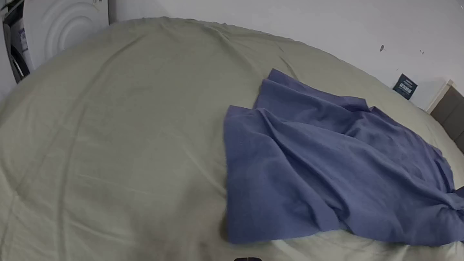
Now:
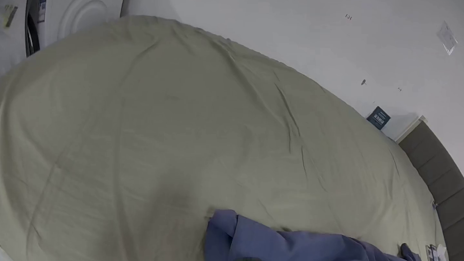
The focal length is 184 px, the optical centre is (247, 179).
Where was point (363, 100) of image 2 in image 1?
[385, 68]
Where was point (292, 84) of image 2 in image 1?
[302, 56]
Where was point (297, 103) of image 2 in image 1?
[311, 74]
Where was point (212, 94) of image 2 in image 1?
[193, 76]
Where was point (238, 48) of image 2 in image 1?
[234, 29]
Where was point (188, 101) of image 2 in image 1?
[158, 89]
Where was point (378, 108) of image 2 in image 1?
[402, 76]
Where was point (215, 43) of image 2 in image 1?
[206, 28]
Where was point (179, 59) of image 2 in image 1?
[157, 49]
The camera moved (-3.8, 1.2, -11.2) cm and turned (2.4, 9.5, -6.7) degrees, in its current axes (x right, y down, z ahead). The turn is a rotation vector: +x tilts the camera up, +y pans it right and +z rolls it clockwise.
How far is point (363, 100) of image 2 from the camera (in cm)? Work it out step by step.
In image 1: (385, 68)
Lens distortion: too large to triangulate
Depth by eye ≈ 104.1 cm
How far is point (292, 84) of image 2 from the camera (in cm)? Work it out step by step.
In image 1: (302, 56)
Lens distortion: too large to triangulate
Depth by eye ≈ 65.3 cm
